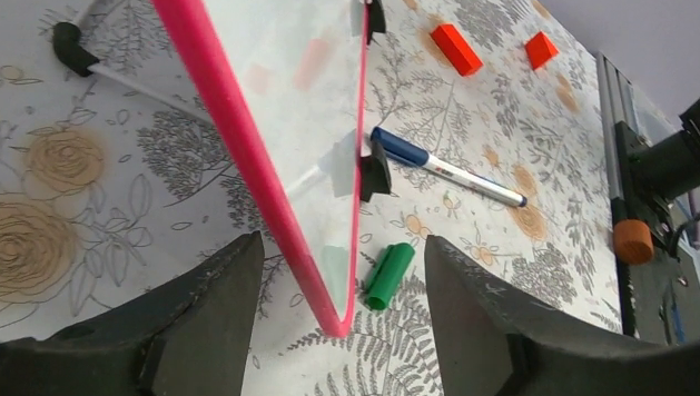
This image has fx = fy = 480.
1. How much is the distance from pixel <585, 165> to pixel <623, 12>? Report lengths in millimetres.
381 mm
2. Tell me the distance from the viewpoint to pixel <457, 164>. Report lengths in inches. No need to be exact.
14 in
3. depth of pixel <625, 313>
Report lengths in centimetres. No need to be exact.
38 cm
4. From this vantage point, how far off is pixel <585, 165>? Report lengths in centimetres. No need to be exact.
49 cm
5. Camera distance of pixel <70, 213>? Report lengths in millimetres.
177 mm
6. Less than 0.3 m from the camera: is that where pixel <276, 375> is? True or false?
True
